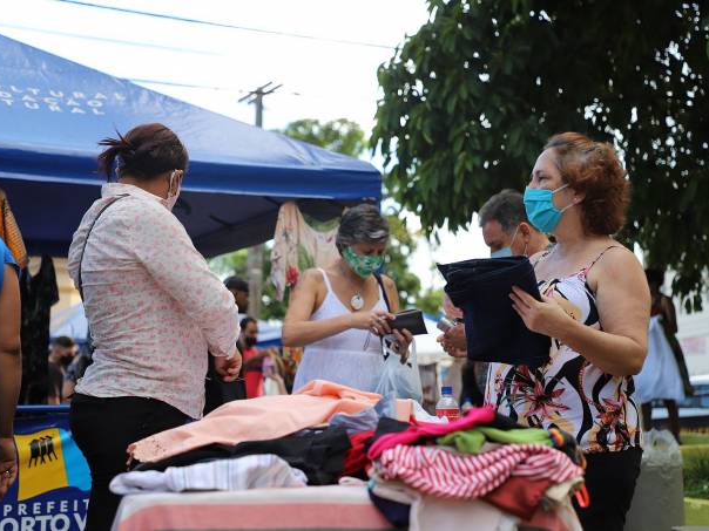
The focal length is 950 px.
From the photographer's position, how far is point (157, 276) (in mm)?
2971

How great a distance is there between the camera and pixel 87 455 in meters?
3.12

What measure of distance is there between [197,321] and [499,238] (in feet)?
7.16

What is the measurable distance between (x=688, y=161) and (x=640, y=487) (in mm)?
4063

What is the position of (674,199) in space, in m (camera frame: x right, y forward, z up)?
(2.85, 8.44, 0.59)

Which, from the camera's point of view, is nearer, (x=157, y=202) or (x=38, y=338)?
(x=157, y=202)

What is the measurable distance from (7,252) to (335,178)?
3.28m

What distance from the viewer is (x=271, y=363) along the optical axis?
12567 mm

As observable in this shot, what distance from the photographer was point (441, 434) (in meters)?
2.11

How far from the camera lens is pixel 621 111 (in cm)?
862

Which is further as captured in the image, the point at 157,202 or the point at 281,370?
the point at 281,370

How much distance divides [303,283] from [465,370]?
7193 millimetres

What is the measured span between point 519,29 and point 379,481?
21.4 feet

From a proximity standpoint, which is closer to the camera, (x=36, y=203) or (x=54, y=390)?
(x=36, y=203)

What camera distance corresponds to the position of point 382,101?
28.0 ft

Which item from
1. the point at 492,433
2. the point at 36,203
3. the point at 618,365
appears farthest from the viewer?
the point at 36,203

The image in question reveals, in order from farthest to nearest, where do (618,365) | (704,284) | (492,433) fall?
(704,284) → (618,365) → (492,433)

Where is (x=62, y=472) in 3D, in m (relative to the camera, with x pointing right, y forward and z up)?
(-1.58, 5.18, -1.13)

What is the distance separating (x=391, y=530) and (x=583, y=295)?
3.62ft

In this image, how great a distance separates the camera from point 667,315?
994 cm

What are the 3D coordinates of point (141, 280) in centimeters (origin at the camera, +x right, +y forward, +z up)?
(-68, 305, -5)

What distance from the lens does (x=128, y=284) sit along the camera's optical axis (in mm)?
3043

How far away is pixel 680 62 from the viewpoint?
29.0ft
